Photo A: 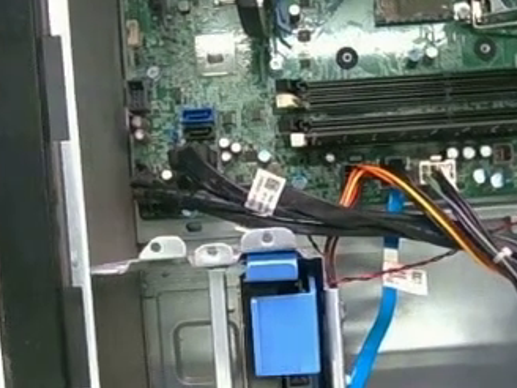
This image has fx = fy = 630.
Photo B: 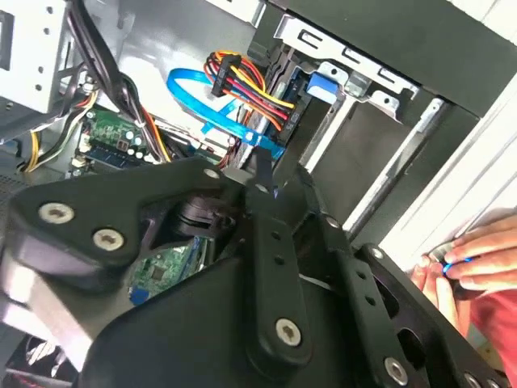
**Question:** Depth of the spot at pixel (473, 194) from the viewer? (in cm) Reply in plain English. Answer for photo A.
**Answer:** Its depth is about 33.8 centimetres.

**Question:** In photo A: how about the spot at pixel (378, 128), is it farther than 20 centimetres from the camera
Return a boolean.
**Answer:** true

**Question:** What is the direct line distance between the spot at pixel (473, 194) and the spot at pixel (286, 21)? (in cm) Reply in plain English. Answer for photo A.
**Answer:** They're about 13.8 centimetres apart.

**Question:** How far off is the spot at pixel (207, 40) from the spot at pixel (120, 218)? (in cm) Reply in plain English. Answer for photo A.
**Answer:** Estimated: 10.9 centimetres.

